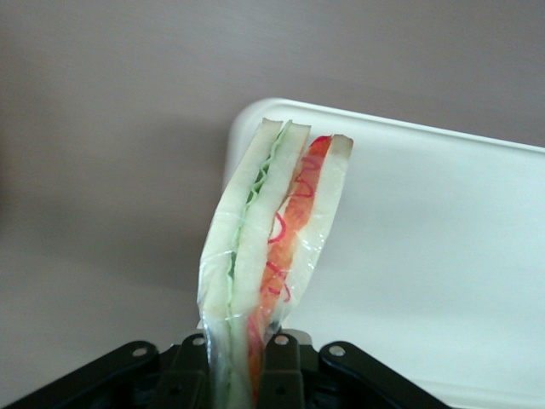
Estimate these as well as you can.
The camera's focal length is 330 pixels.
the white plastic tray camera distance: 292 mm.
